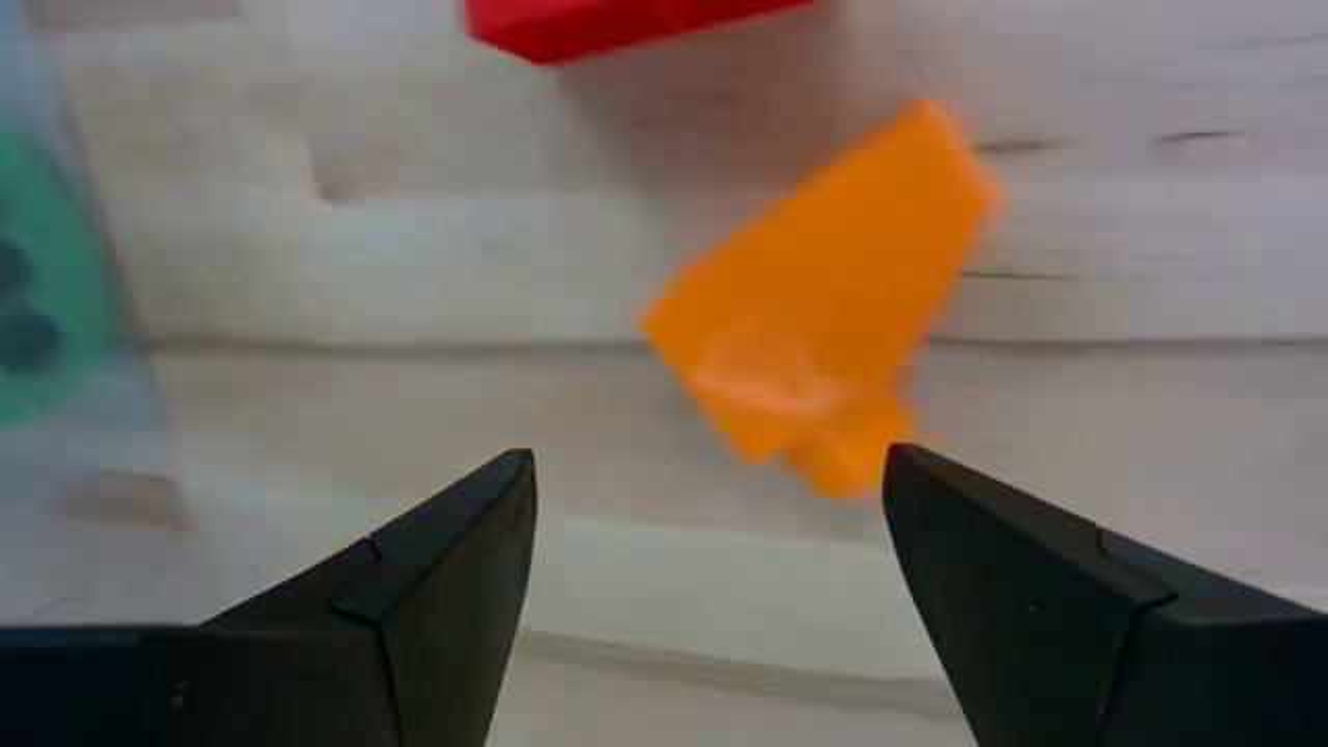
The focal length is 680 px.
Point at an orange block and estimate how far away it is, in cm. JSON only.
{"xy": [785, 324], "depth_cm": 12.1}
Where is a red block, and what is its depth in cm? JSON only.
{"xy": [550, 32], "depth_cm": 12.2}
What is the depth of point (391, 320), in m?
0.180
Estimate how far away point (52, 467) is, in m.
0.242
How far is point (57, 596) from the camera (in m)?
0.273
